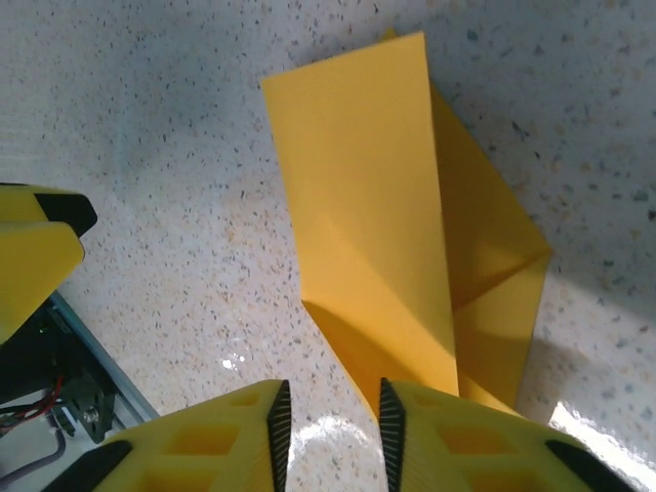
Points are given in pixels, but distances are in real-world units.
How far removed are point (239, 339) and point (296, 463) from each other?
71 millimetres

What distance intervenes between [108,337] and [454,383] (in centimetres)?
29.6

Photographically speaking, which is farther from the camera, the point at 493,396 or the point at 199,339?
the point at 199,339

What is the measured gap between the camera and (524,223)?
0.411 feet

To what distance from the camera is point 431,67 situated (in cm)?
13.6

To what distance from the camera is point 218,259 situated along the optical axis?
221 mm

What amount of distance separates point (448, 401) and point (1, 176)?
52.1 centimetres

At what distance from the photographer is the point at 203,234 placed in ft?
0.741

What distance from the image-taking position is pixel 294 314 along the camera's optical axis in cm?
19.2

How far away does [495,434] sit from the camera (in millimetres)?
66

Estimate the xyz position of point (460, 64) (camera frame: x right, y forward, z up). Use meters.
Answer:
(0.043, 0.130, 0.061)

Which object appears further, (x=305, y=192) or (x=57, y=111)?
(x=57, y=111)

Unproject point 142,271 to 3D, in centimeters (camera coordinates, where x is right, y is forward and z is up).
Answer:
(-12.7, 27.2, -1.4)

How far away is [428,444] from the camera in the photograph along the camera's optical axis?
61mm

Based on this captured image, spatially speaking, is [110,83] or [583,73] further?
[110,83]

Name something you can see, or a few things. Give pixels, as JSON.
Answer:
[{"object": "paper", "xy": [368, 236]}]

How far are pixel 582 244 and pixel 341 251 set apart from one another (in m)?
0.078

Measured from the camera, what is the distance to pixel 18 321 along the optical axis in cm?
12.2
